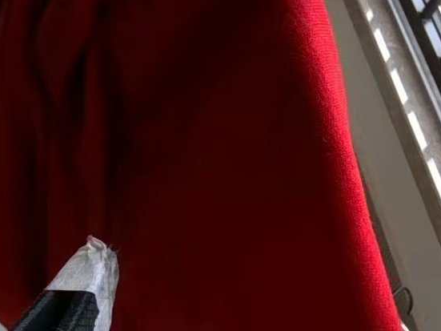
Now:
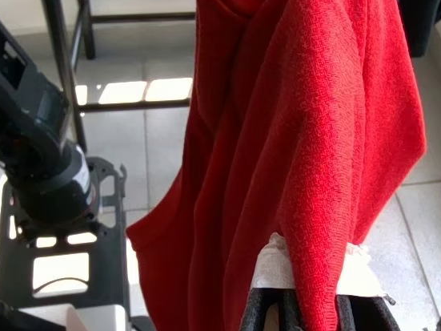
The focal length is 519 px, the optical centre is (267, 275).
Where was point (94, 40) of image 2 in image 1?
out of view
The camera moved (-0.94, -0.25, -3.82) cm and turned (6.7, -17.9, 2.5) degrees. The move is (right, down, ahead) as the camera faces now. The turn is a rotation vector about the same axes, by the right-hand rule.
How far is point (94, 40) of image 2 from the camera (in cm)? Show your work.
In image 1: out of view, so can't triangulate
Estimated depth ~ 149.5 cm
